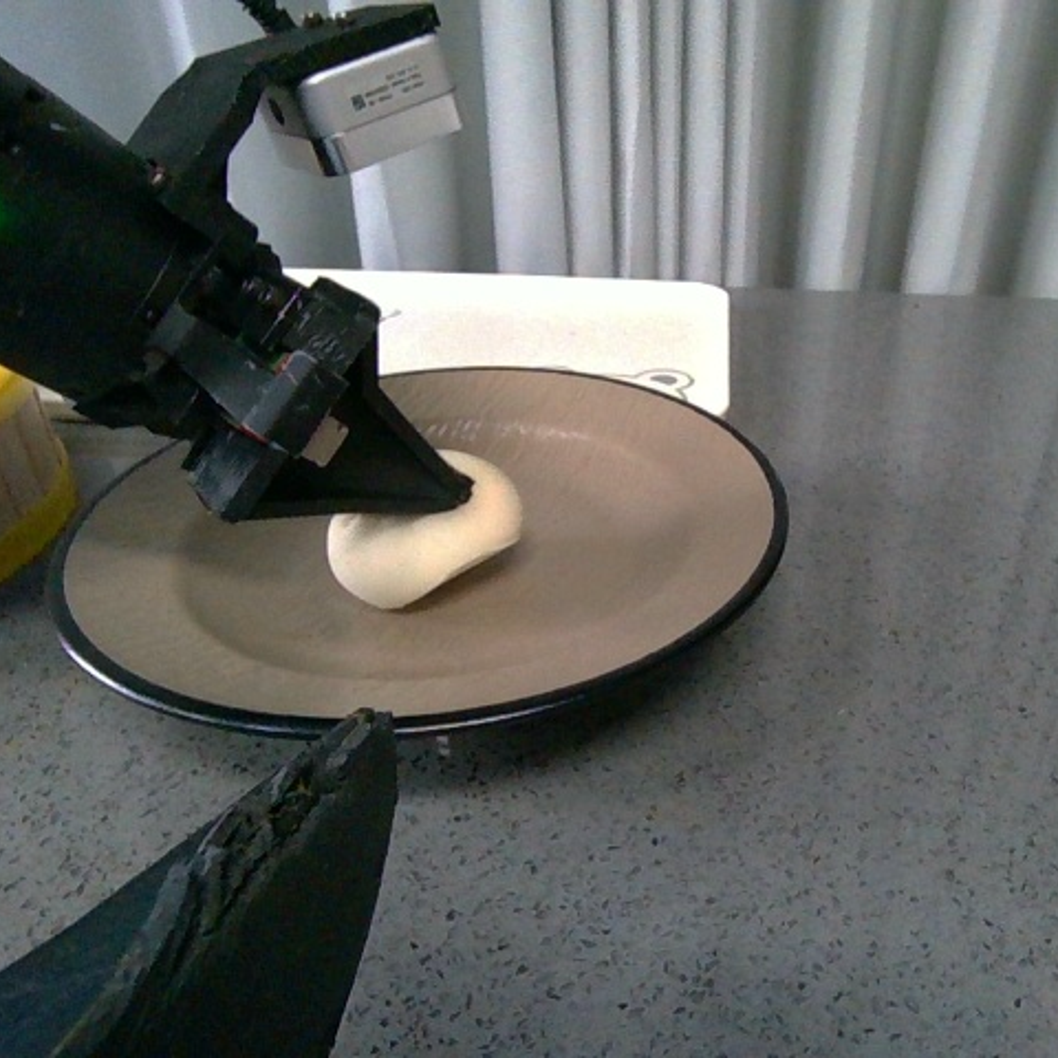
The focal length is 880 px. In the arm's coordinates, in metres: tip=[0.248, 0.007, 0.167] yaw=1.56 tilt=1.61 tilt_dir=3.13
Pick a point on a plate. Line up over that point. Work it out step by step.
Plate: at (217, 622)
Going straight down, the gripper lands: below the image
Gap right in the image ≈ -0.139 m
Gap up in the image ≈ 0.136 m
Image right, in the arm's axes = (cos(yaw), sin(yaw)) = (cos(1.56), sin(1.56)) = (0.011, 1.000)
Image up, in the arm's axes = (-sin(yaw), cos(yaw)) = (-1.000, 0.011)
Move = gap right × image right + gap up × image up = -0.139 × (0.011, 1.000) + 0.136 × (-1.000, 0.011) = (-0.138, -0.138) m
Target = tip + move = (0.248, 0.007) + (-0.138, -0.138) = (0.110, -0.131) m
Distance to move = √((-0.138)² + (-0.138)²) = 0.195 m
Lined up already (within 0.02 m)? 0.195 ≥ 0.02, so no
